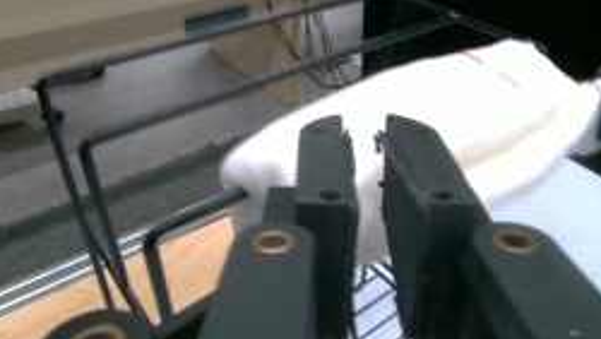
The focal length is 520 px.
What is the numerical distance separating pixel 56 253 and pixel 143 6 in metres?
0.67

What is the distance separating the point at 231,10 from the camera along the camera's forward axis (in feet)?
5.01

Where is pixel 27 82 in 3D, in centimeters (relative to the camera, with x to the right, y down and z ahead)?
(-68.2, -21.8, 130.2)

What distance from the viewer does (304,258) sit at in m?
0.07

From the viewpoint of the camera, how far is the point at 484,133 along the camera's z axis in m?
0.15

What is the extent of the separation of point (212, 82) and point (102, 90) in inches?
15.74

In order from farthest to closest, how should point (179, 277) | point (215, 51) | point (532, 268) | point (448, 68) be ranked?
point (215, 51), point (179, 277), point (448, 68), point (532, 268)

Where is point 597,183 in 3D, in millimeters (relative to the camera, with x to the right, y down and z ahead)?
(335, 16, 581)

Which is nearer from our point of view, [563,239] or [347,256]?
[347,256]

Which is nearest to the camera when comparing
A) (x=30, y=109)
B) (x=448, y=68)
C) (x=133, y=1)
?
(x=448, y=68)

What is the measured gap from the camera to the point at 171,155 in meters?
1.63

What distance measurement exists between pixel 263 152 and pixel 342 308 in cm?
6.7

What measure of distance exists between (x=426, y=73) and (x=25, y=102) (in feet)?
5.73

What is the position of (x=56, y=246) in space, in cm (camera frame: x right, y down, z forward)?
(-61.1, 19.1, 133.5)

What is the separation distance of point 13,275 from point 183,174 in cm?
50.4

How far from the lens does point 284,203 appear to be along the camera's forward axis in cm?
8.5

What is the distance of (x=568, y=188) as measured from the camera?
57.3 centimetres

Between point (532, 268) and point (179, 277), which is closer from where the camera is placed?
point (532, 268)

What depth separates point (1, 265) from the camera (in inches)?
50.47

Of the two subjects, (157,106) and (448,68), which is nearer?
(448,68)

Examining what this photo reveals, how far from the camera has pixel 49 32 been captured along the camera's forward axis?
49.90 inches

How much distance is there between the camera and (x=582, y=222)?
0.53 meters

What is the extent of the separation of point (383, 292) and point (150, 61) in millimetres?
1846
